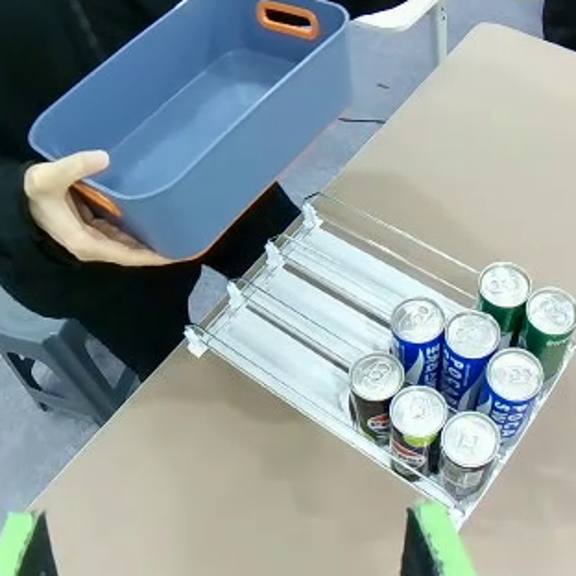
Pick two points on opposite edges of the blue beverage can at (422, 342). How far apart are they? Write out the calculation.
True size ≈ 4.3 cm
Edge pixels: (396, 342), (442, 342)
Size in the image = 442 - 396 = 46 px
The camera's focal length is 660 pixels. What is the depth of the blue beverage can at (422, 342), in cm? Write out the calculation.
Distance = focal length · true size / size in the image = 660 · 4.3 / 46 = 61.7 cm
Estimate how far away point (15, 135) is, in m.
0.67
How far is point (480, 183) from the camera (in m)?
0.84
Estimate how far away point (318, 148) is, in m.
2.17
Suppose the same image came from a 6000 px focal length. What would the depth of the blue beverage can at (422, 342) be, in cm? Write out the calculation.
Distance = focal length · true size / size in the image = 6000 · 4.3 / 46 = 560.9 cm
